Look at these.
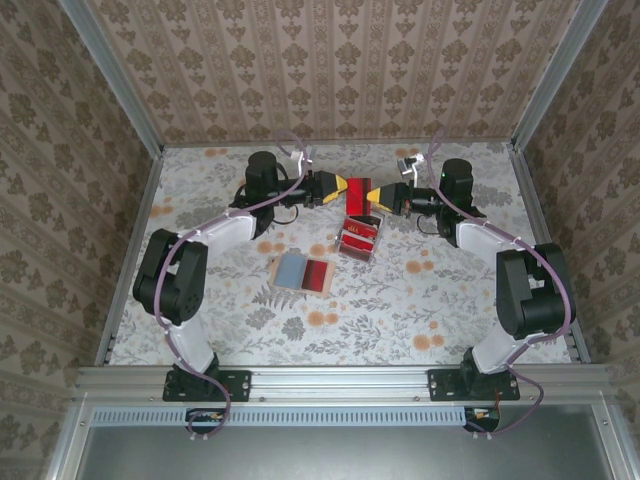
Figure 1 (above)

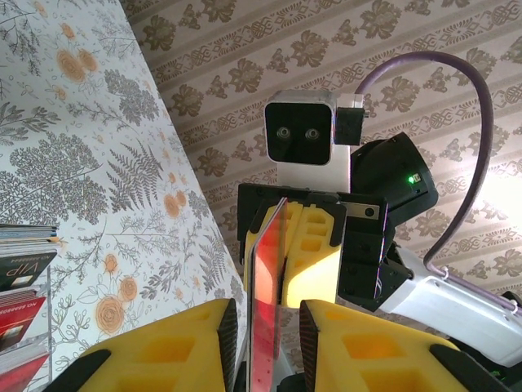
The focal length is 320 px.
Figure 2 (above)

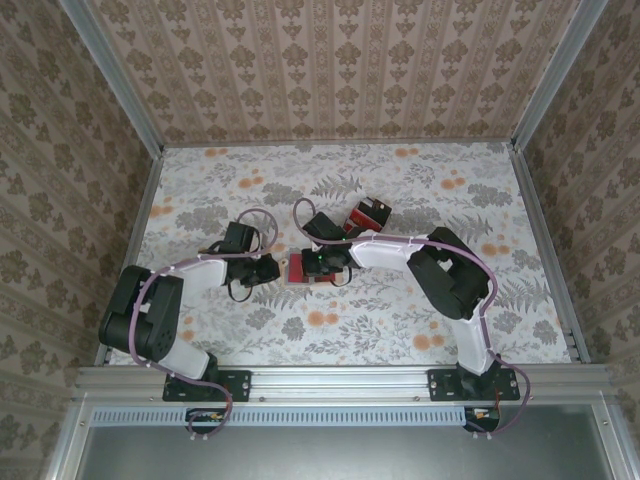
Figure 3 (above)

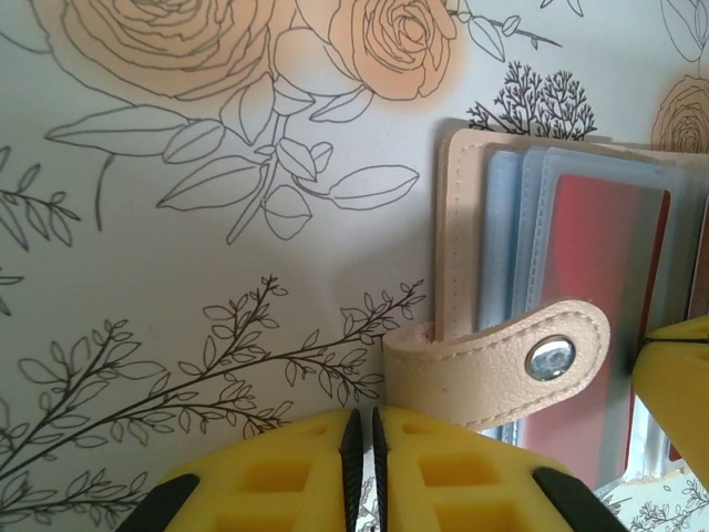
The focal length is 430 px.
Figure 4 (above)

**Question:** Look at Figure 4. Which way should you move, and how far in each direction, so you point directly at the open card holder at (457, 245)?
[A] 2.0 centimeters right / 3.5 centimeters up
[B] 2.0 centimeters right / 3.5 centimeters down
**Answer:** [A] 2.0 centimeters right / 3.5 centimeters up

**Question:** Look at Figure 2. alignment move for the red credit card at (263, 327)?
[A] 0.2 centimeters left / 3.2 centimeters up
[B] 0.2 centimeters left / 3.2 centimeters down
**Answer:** [B] 0.2 centimeters left / 3.2 centimeters down

